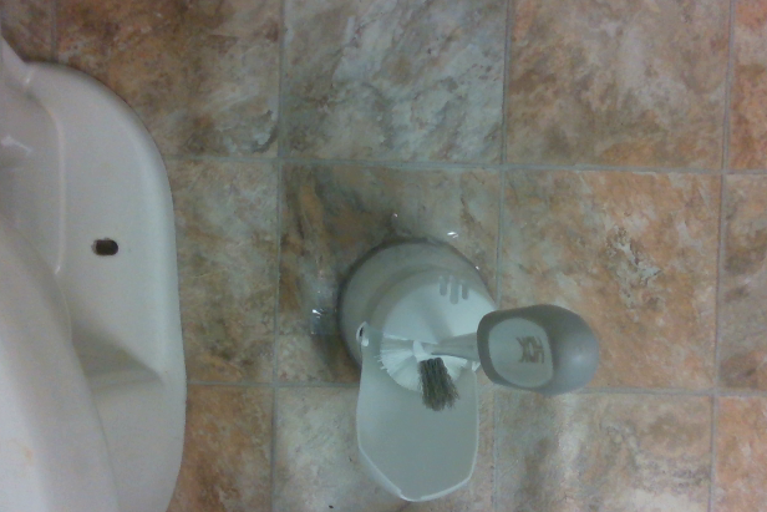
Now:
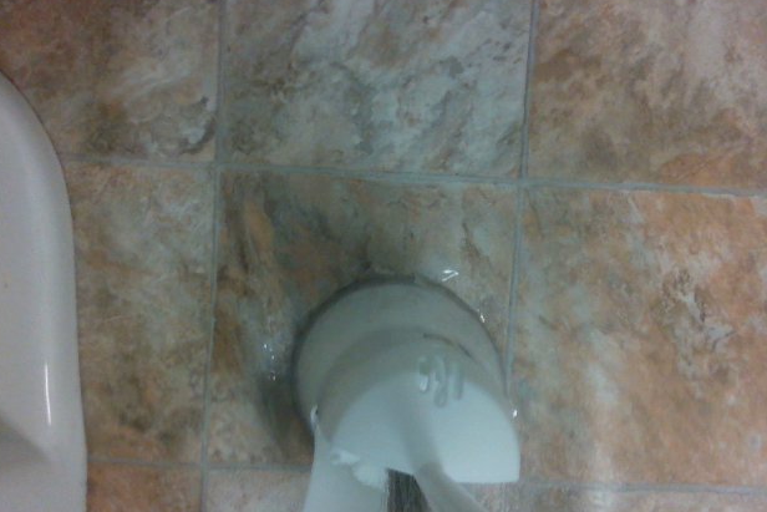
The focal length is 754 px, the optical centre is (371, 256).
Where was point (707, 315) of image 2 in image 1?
[640, 260]
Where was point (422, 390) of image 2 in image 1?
[442, 293]
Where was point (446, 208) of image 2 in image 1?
[448, 187]
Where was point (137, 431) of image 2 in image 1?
[224, 360]
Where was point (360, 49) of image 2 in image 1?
[382, 73]
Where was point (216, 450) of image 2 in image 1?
[283, 372]
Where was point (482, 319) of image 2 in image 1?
[477, 268]
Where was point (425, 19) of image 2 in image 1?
[429, 50]
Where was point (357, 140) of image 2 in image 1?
[382, 139]
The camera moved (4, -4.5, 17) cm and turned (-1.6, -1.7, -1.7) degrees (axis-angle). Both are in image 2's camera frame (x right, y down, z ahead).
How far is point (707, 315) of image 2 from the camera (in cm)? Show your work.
Match in image 1: (640, 260)
Lens distortion: small
With the camera's turn undone = (640, 260) rotated by (1.6, 1.7, 1.7) degrees = (666, 247)
Parallax in y = 247 − 315 = -68 px
Pixels from centre = 247 − 256 = -9 px
Depth = (focal length × move down − pixels from centre × move ahead) / parallax = (754 × (-4.5) − (-9) × 17) / (-68) = (-3393 − (-153)) / (-68) = -3240 / (-68) = 47.6 cm
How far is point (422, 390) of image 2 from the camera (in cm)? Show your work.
Match in image 1: (442, 293)
Lens distortion: small
With the camera's turn undone = (442, 293) rotated by (1.6, 1.7, 1.7) degrees = (464, 274)
Parallax in y = 274 − 390 = -116 px
Pixels from centre = 274 − 256 = 18 px
Depth = (focal length × move down − pixels from centre × move ahead) / parallax = (754 × (-4.5) − 18 × 17) / (-116) = (-3393 − 306) / (-116) = -3699 / (-116) = 31.9 cm
